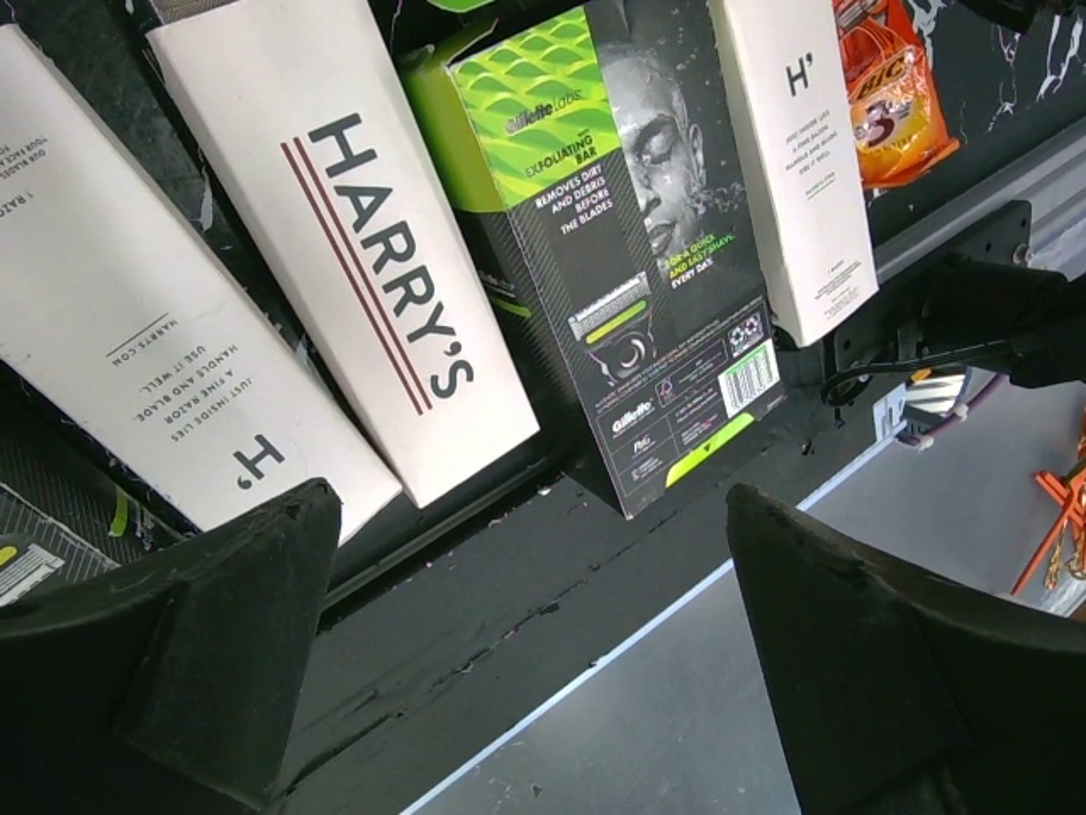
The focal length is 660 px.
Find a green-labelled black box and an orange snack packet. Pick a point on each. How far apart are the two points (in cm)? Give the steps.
Green-labelled black box: pixel (579, 128), depth ≈ 20.8 cm
Orange snack packet: pixel (900, 126), depth ≈ 32.7 cm
Difference across the image ≈ 17.5 cm
Depth difference = 32.7 − 20.8 = 11.9 cm
Total distance = √(difference across the image² + depth difference²) = √(17.5² + 11.9²) = 21.2 cm
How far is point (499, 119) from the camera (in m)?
0.194
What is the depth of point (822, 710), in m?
0.102
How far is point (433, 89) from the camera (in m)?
0.192
